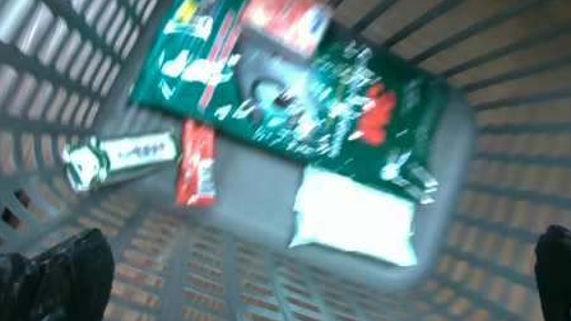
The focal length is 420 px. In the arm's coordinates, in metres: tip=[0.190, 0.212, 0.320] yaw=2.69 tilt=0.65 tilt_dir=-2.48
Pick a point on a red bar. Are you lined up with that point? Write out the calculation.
Red bar: pixel (199, 162)
Where the gripper would land if it went straight down: (220, 177)
Gap right in the image ≈ -0.019 m
Gap up in the image ≈ 0.014 m
Image right, in the arm's axes = (cos(yaw), sin(yaw)) = (cos(2.69), sin(2.69)) = (-0.900, 0.436)
Image up, in the arm's axes = (-sin(yaw), cos(yaw)) = (-0.436, -0.900)
Move = gap right · image right + gap up · image up = -0.019 · (-0.900, 0.436) + 0.014 · (-0.436, -0.900) = (0.011, -0.021) m
New position = tip + move = (0.190, 0.212) + (0.011, -0.021) = (0.201, 0.191) m
Distance to move = √(0.011² + (-0.021)²) = 0.024 m
Lined up (within 0.02 m)? 0.024 ≥ 0.02, so no
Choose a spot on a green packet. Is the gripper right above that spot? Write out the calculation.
Green packet: pixel (301, 92)
Where the gripper would land if it went straight down: (220, 177)
Gap right in the image ≈ 0.073 m
Gap up in the image ≈ 0.082 m
Image right, in the arm's axes = (cos(yaw), sin(yaw)) = (cos(2.69), sin(2.69)) = (-0.900, 0.436)
Image up, in the arm's axes = (-sin(yaw), cos(yaw)) = (-0.436, -0.900)
Move = gap right · image right + gap up · image up = 0.073 · (-0.900, 0.436) + 0.082 · (-0.436, -0.900) = (-0.101, -0.042) m
New position = tip + move = (0.190, 0.212) + (-0.101, -0.042) = (0.089, 0.170) m
Distance to move = √((-0.101)² + (-0.042)²) = 0.109 m
Lined up (within 0.02 m)? 0.109 ≥ 0.02, so no
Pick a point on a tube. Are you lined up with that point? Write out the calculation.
Tube: pixel (122, 158)
Where the gripper would land if it went straight down: (220, 177)
Gap right in the image ≈ -0.076 m
Gap up in the image ≈ 0.017 m
Image right, in the arm's axes = (cos(yaw), sin(yaw)) = (cos(2.69), sin(2.69)) = (-0.900, 0.436)
Image up, in the arm's axes = (-sin(yaw), cos(yaw)) = (-0.436, -0.900)
Move = gap right · image right + gap up · image up = -0.076 · (-0.900, 0.436) + 0.017 · (-0.436, -0.900) = (0.061, -0.048) m
New position = tip + move = (0.190, 0.212) + (0.061, -0.048) = (0.251, 0.164) m
Distance to move = √(0.061² + (-0.048)²) = 0.078 m
Lined up (within 0.02 m)? 0.078 ≥ 0.02, so no
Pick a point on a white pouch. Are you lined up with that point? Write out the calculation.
White pouch: pixel (357, 212)
Where the gripper would land if it went straight down: (220, 177)
Gap right in the image ≈ 0.133 m
Gap up in the image ≈ -0.033 m
Image right, in the arm's axes = (cos(yaw), sin(yaw)) = (cos(2.69), sin(2.69)) = (-0.900, 0.436)
Image up, in the arm's axes = (-sin(yaw), cos(yaw)) = (-0.436, -0.900)
Move = gap right · image right + gap up · image up = 0.133 · (-0.900, 0.436) + (-0.033) · (-0.436, -0.900) = (-0.105, 0.088) m
New position = tip + move = (0.190, 0.212) + (-0.105, 0.088) = (0.085, 0.300) m
Distance to move = √((-0.105)² + 0.088²) = 0.137 m
Lined up (within 0.02 m)? 0.137 ≥ 0.02, so no
